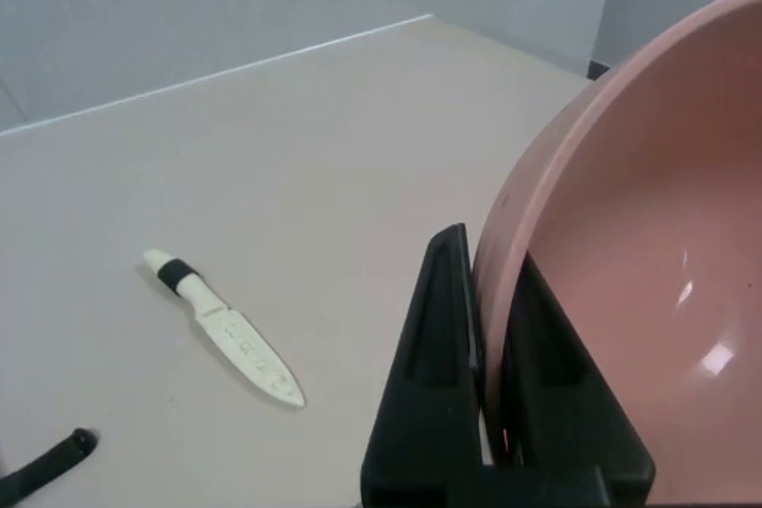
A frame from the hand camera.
distance camera to the knife at (227,332) (mm): 345
the knife at (227,332) width estimate (mm): 27
